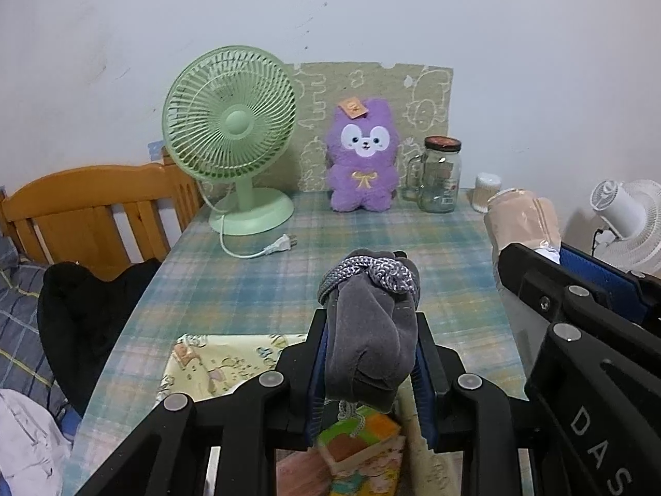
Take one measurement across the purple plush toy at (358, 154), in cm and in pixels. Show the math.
Physical span ~ 13.0 cm
Edge pixels: (328, 155), (396, 154)
Span in the image = sqrt((396 - 328)**2 + (155 - 154)**2) = 68 px
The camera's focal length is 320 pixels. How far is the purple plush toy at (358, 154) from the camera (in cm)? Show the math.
Distance from the camera = focal length * physical span / span in the image = 320 * 13.0 / 68 = 61.2 cm
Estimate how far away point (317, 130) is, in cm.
63.4
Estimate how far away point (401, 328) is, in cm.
9.9
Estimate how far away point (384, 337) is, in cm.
8.9
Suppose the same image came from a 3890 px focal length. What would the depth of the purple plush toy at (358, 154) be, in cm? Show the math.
Distance from the camera = focal length * physical span / span in the image = 3890 * 13.0 / 68 = 743.7 cm
